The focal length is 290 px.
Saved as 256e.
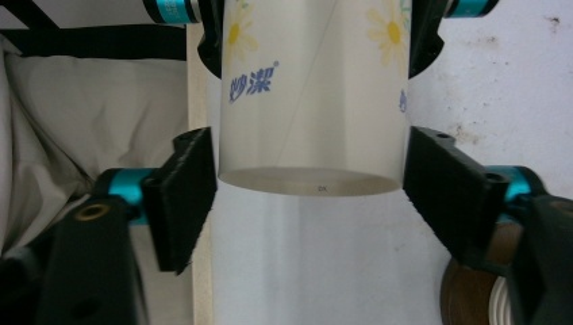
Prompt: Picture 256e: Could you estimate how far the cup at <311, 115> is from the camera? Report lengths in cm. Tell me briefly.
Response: About 6.6 cm.

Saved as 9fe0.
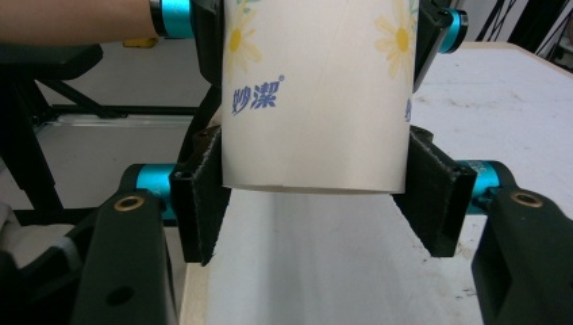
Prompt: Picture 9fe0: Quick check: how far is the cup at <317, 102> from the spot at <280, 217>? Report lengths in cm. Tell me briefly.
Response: About 16.0 cm.

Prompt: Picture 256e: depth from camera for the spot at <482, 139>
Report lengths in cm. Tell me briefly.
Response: Somewhere near 20.3 cm.

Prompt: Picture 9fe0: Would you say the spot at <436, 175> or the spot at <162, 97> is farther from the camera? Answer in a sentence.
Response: I think the spot at <162, 97>.

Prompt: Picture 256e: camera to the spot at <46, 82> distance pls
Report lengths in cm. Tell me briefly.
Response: Roughly 36.1 cm from the viewpoint.

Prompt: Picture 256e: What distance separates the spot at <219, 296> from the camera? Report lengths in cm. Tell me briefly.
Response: Roughly 18.9 cm from the viewpoint.

